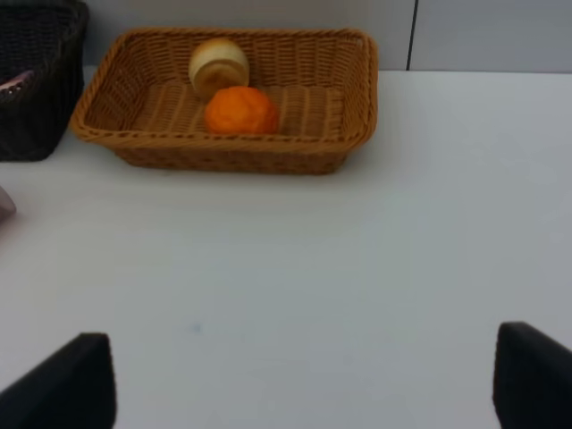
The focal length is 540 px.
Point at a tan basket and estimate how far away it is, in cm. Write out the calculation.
Location: (224, 160)
Opposite edges: (80, 100), (377, 102)
Span in the image = sqrt((377 - 80)^2 + (102 - 100)^2) = 297 px
True span: about 29.3 cm
Distance = focal length * true span / span in the image = 540 * 29.3 / 297 = 53.3 cm
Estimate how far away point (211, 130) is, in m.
0.52
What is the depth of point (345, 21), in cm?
61.7
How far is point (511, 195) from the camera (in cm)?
51.9
